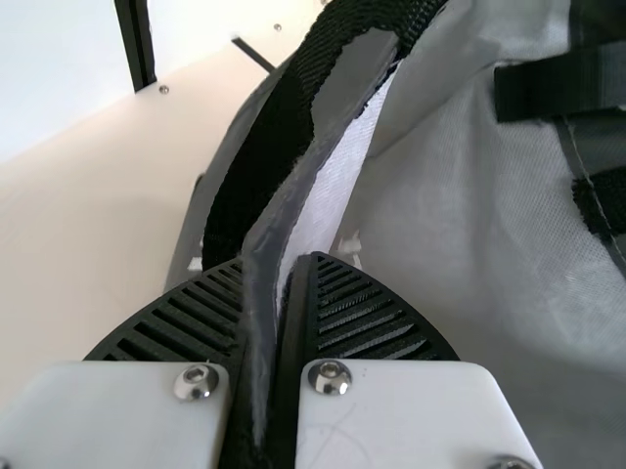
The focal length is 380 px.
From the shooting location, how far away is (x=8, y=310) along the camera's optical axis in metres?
0.410

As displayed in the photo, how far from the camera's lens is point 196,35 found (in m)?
0.579

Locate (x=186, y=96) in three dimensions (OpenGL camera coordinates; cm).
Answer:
(-19.4, 20.3, -58.2)

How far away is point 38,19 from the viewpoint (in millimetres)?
385

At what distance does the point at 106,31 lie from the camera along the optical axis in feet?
1.487

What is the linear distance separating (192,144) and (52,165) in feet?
0.584

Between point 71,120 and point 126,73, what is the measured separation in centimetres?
9.7

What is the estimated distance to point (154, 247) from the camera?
0.477m

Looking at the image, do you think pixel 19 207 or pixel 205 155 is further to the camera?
pixel 205 155

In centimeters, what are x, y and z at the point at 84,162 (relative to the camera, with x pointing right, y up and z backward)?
(-30.1, 8.7, -49.8)

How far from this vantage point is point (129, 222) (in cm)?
48.2

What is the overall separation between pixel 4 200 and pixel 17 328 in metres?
0.158

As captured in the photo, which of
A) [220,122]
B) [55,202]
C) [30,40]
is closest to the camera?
[30,40]

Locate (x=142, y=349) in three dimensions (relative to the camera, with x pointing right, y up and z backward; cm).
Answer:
(-3.7, -2.6, -8.2)

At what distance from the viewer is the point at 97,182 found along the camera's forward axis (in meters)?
0.493

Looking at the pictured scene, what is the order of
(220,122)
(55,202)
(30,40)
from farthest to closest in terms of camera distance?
1. (220,122)
2. (55,202)
3. (30,40)

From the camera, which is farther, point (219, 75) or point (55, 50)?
point (219, 75)

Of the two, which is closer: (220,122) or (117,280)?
(117,280)

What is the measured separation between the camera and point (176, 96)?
1.893ft

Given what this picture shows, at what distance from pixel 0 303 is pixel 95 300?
0.093 m

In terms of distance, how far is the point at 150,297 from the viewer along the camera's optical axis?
453 millimetres

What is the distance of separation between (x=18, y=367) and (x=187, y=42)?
478mm

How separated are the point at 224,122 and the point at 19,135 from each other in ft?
0.846
